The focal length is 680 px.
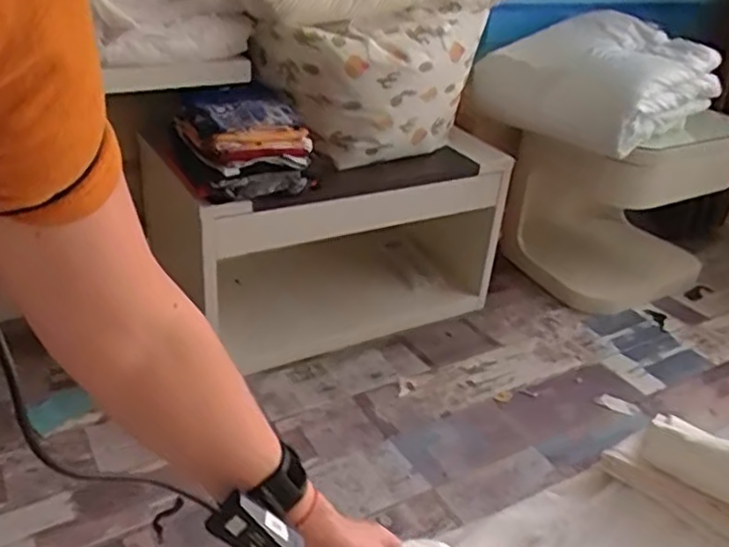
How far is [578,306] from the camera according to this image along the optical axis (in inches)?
79.58

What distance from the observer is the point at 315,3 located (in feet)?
5.038

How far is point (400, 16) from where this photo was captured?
164.7 centimetres

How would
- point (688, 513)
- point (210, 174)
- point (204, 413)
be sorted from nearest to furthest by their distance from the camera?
point (204, 413) < point (688, 513) < point (210, 174)

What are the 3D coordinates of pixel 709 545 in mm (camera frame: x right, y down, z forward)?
(359, 283, 717)

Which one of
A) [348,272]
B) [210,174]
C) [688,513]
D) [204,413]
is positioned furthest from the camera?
[348,272]

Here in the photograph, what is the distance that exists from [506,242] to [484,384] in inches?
27.01

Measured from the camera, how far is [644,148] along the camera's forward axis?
1675mm

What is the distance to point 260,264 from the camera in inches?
83.33

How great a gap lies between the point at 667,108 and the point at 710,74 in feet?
0.607

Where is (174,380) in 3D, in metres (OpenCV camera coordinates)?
(-0.122, 0.069, 0.439)

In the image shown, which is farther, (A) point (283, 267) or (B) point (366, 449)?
(A) point (283, 267)

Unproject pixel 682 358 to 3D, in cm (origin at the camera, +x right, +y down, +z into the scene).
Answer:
(85.4, 22.7, 184.4)

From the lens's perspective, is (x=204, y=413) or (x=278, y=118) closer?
(x=204, y=413)

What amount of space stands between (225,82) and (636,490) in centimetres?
119.9

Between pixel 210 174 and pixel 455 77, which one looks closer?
pixel 210 174

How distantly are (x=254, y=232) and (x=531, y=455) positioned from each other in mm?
788

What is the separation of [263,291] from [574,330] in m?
0.921

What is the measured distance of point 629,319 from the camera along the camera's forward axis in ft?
6.475

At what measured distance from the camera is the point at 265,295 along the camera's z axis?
6.859 ft

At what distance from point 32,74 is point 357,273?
1866 mm

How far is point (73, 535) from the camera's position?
1300 millimetres

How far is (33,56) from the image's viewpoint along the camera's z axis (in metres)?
0.250
